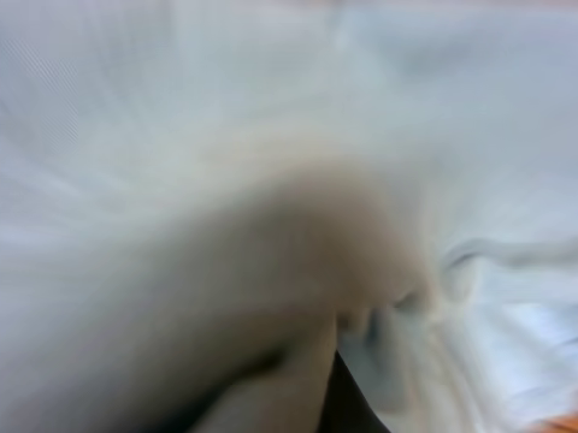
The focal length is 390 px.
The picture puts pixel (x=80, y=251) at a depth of 183 mm.
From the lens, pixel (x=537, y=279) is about 193 mm away.
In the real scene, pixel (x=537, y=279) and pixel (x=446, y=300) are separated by 47 mm, point to point.
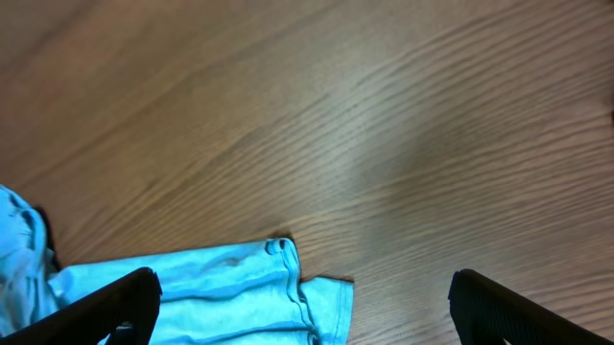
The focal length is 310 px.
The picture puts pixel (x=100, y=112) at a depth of 437 mm.
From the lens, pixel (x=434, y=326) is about 359 mm away.
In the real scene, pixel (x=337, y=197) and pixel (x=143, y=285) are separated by 294 mm, point to point.
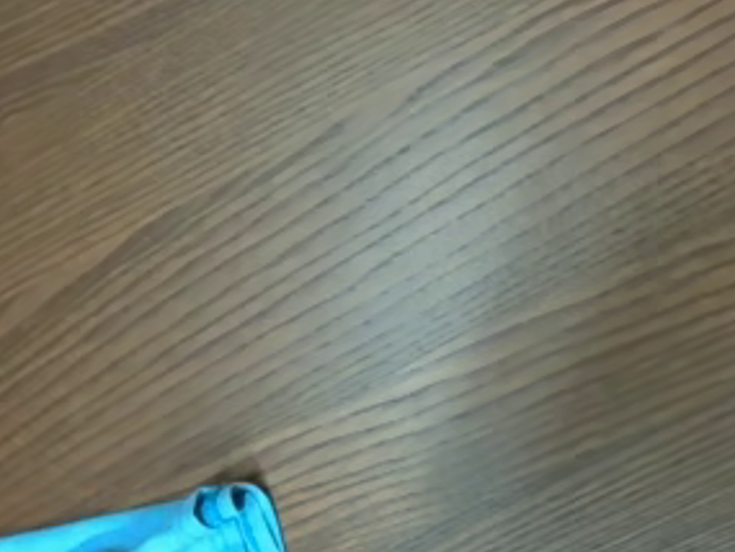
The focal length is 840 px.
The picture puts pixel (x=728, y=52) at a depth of 369 mm.
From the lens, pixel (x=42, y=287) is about 433 mm away.
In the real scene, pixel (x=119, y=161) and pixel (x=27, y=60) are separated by 72 mm, point to point.
